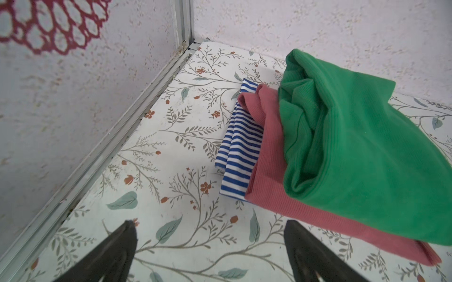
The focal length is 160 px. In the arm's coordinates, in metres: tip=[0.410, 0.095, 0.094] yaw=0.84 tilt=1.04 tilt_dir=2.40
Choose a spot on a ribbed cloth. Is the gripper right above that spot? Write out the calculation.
Ribbed cloth: at (266, 193)
Where the gripper would land: (210, 239)
Gap right in the image ≈ 0.050 m
Gap up in the image ≈ 0.031 m
Image right, in the arm's axes = (cos(yaw), sin(yaw)) = (cos(0.84), sin(0.84)) = (0.667, 0.745)
Image up, in the arm's axes = (-sin(yaw), cos(yaw)) = (-0.745, 0.667)
Move = gap right × image right + gap up × image up = 0.050 × (0.667, 0.745) + 0.031 × (-0.745, 0.667) = (0.010, 0.058) m
Goal = tip + move = (0.410, 0.095) + (0.010, 0.058) = (0.420, 0.153) m
Length of the move = √(0.010² + 0.058²) = 0.059 m
Lined up (within 0.02 m)? 0.059 ≥ 0.02, so no
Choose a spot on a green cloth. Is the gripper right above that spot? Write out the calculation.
Green cloth: at (368, 170)
Where the gripper would land: (210, 239)
Gap right in the image ≈ 0.105 m
Gap up in the image ≈ 0.032 m
Image right, in the arm's axes = (cos(yaw), sin(yaw)) = (cos(0.84), sin(0.84)) = (0.667, 0.745)
Image up, in the arm's axes = (-sin(yaw), cos(yaw)) = (-0.745, 0.667)
Move = gap right × image right + gap up × image up = 0.105 × (0.667, 0.745) + 0.032 × (-0.745, 0.667) = (0.046, 0.100) m
Goal = tip + move = (0.410, 0.095) + (0.046, 0.100) = (0.456, 0.195) m
Length of the move = √(0.046² + 0.100²) = 0.110 m
Lined up (within 0.02 m)? 0.110 ≥ 0.02, so no
